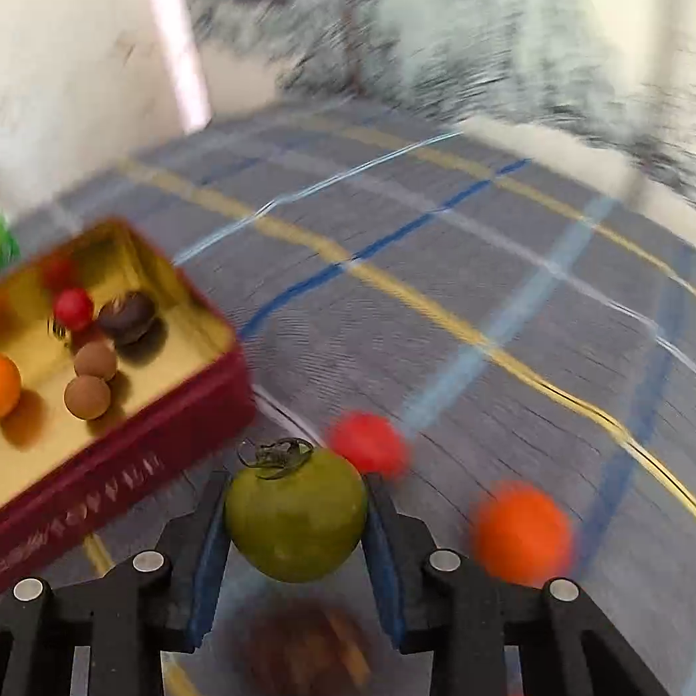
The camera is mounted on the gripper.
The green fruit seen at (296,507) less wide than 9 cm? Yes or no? yes
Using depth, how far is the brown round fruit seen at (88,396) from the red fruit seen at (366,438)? ~14.1 cm
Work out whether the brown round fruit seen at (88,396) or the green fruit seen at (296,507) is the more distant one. the brown round fruit
